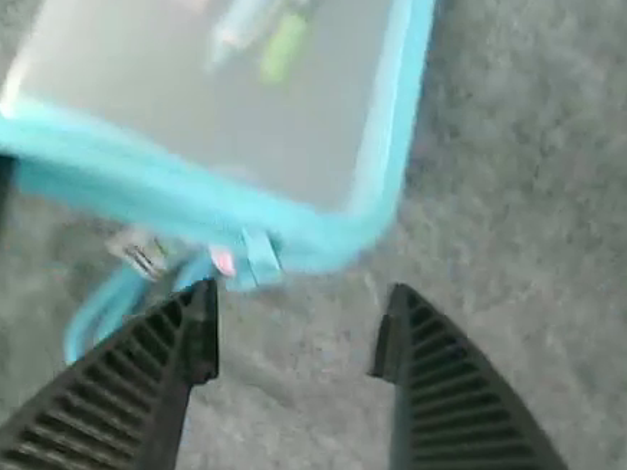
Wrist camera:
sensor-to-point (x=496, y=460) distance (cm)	9.0
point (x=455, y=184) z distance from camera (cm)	28.8
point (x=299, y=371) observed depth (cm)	28.8
